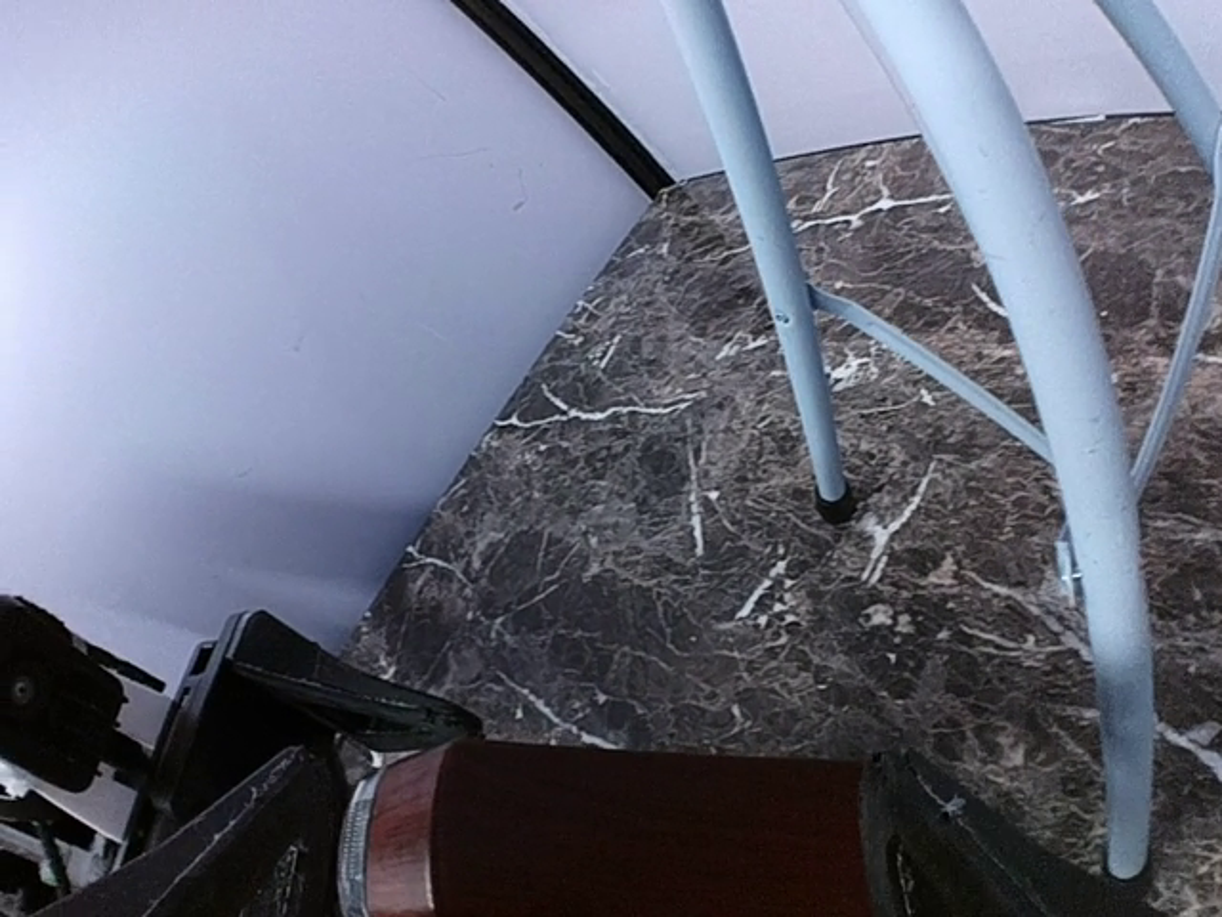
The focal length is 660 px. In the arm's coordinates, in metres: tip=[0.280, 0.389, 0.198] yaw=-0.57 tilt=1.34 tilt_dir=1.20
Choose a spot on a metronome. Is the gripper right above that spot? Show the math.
Metronome: pixel (613, 839)
Where the gripper would land: (924, 876)
Gap right in the picture ≈ -0.019 m
Gap up in the picture ≈ 0.001 m
Picture right, in the arm's axes = (cos(yaw), sin(yaw)) = (cos(-0.57), sin(-0.57)) = (0.842, -0.540)
Picture up, in the arm's axes = (-sin(yaw), cos(yaw)) = (0.540, 0.842)
Move = gap right × picture right + gap up × picture up = -0.019 × (0.842, -0.540) + 0.001 × (0.540, 0.842) = (-0.015, 0.011) m
New position = tip + move = (0.280, 0.389) + (-0.015, 0.011) = (0.265, 0.400) m
Length of the move = √((-0.015)² + 0.011²) = 0.019 m
Lined up (within 0.02 m)? 0.019 < 0.02, so yes
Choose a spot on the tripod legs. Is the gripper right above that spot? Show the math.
Tripod legs: pixel (764, 247)
Where the gripper would land: (924, 876)
Gap right in the picture ≈ 0.054 m (measured parallel to the ground, though from here the point appears left of the landing spot)
Gap up in the picture ≈ 0.136 m
Picture right, in the arm's axes = (cos(yaw), sin(yaw)) = (cos(-0.57), sin(-0.57)) = (0.842, -0.540)
Picture up, in the arm's axes = (-sin(yaw), cos(yaw)) = (0.540, 0.842)
Move = gap right × picture right + gap up × picture up = 0.054 × (0.842, -0.540) + 0.136 × (0.540, 0.842) = (0.119, 0.085) m
New position = tip + move = (0.280, 0.389) + (0.119, 0.085) = (0.399, 0.474) m
Length of the move = √(0.119² + 0.085²) = 0.146 m
Lined up (within 0.02 m)? 0.146 ≥ 0.02, so no
